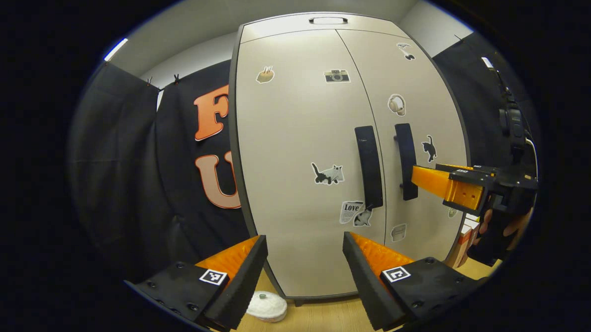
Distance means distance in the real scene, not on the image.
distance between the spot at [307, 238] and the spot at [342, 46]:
18 in
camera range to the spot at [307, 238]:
11 in
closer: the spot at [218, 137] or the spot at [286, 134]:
the spot at [286, 134]
